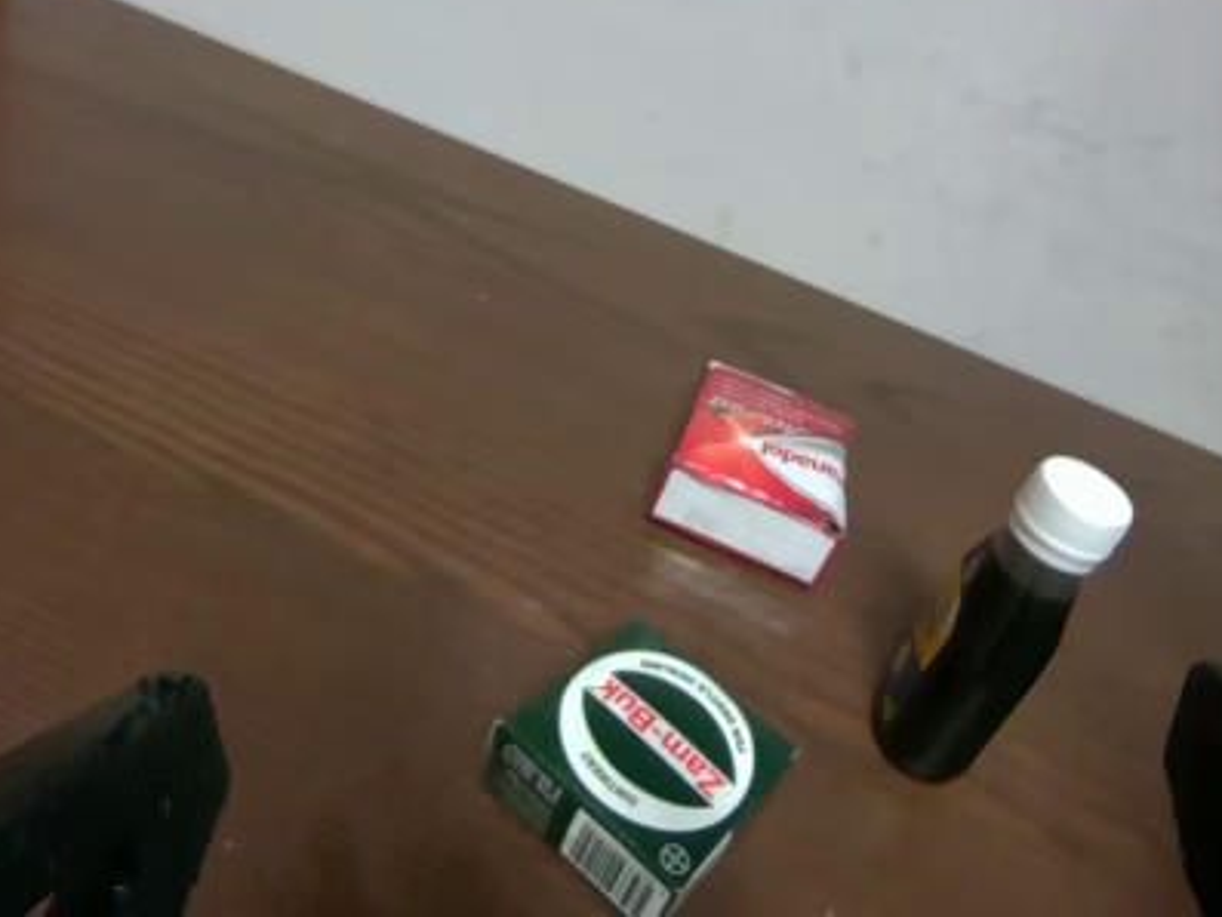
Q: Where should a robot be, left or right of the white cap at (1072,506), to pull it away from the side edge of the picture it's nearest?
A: left
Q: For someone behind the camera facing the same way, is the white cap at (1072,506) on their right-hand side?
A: yes
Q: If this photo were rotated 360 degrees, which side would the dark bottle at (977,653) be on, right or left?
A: right
